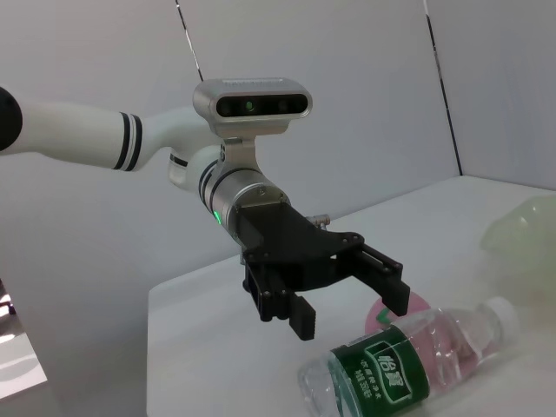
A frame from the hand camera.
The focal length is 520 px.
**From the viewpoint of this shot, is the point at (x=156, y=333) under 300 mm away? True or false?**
false

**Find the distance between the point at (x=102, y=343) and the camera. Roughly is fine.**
909 mm

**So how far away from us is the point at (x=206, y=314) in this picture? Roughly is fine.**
709 mm

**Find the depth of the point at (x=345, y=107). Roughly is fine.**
906 mm

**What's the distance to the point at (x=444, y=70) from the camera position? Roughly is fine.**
905 mm

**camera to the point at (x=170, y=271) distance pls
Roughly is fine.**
909 mm

